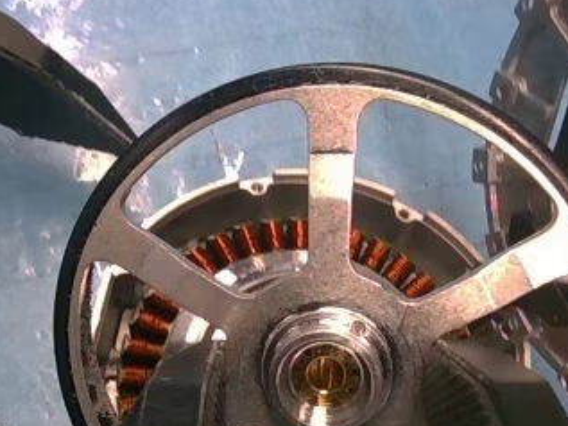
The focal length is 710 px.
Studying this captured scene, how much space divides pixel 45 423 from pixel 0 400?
1.2cm

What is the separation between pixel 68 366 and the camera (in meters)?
0.11

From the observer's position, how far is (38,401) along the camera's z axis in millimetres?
166

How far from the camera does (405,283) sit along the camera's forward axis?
0.347 feet

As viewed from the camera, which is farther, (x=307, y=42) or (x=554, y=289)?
(x=307, y=42)

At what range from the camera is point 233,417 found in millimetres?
98

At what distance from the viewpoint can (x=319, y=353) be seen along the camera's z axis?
0.10 metres

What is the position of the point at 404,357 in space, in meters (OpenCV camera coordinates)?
(0.016, 0.020, 0.097)

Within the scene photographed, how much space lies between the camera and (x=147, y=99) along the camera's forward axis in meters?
0.21

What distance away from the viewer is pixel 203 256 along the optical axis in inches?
4.36

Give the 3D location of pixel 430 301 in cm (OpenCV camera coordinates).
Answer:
(2.0, 1.2, 9.7)

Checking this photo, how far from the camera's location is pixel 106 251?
103mm

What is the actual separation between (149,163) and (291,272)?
0.03m

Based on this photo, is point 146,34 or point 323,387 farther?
point 146,34

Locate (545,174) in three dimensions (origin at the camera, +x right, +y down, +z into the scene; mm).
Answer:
(34, -5, 95)

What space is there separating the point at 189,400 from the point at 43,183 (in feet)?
0.44

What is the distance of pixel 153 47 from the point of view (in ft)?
0.74

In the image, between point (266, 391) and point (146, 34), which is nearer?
point (266, 391)

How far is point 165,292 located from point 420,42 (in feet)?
0.55

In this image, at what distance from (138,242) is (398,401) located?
4.3cm

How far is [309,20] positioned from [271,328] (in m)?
0.16
